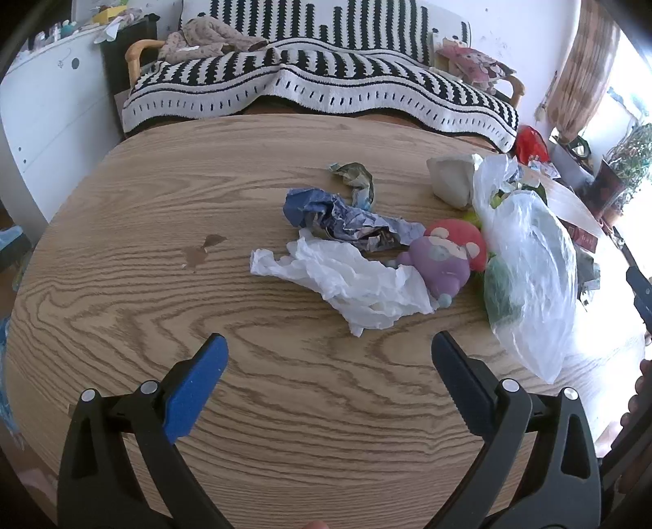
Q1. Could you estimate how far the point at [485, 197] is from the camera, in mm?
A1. The depth is 162 millimetres.

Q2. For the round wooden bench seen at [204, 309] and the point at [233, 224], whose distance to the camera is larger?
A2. The point at [233, 224].

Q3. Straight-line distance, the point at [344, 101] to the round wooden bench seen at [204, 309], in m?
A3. It comes to 0.786 metres.

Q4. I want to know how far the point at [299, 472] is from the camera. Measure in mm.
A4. I'd estimate 108 millimetres.

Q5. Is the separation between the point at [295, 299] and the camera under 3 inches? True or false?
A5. False

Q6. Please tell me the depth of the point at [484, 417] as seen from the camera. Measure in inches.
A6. I'd estimate 2.2 inches.

